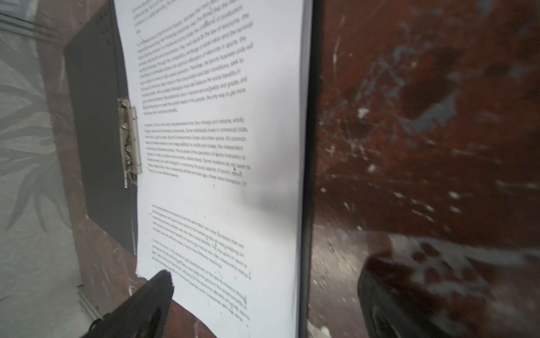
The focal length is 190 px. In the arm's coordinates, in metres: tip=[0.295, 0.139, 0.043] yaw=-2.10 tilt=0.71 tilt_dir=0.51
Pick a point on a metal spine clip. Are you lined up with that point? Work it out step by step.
Metal spine clip: at (130, 150)
Spot straight below the gripper: (289, 251)
Gap right in the image ≈ -0.213 m
Gap up in the image ≈ 0.055 m
Image right, in the arm's axes = (cos(yaw), sin(yaw)) = (cos(-2.10), sin(-2.10)) = (-0.505, -0.863)
Image up, in the arm's axes = (-sin(yaw), cos(yaw)) = (0.863, -0.505)
Move = gap right * image right + gap up * image up = -0.213 * (-0.505, -0.863) + 0.055 * (0.863, -0.505) = (0.155, 0.156) m
Goal = tip + move = (0.295, 0.139) + (0.155, 0.156) = (0.450, 0.295) m
Distance to move = sqrt(0.155^2 + 0.156^2) = 0.220 m
Lined up (within 0.02 m)? 0.220 >= 0.02, so no
